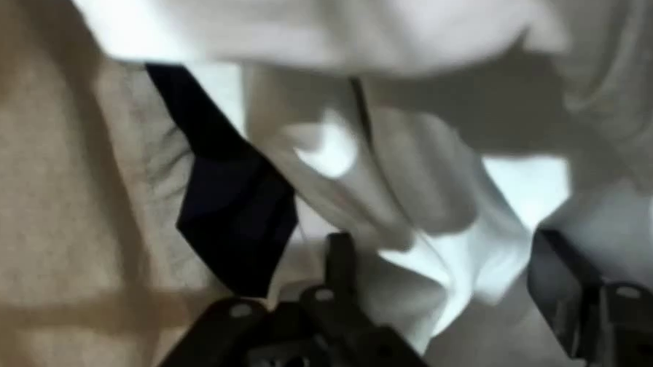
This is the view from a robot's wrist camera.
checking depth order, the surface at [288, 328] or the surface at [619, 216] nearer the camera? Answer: surface at [288, 328]
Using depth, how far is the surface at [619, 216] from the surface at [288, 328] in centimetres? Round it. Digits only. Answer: 9
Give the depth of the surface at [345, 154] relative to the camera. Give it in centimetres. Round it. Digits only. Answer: 15
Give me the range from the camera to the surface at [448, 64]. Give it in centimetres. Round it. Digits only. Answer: 14
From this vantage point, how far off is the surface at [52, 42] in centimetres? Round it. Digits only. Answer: 16
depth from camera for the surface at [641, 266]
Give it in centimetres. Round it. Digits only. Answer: 14
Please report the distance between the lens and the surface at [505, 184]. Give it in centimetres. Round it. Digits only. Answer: 15
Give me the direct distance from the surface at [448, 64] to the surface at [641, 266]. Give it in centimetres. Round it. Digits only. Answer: 7
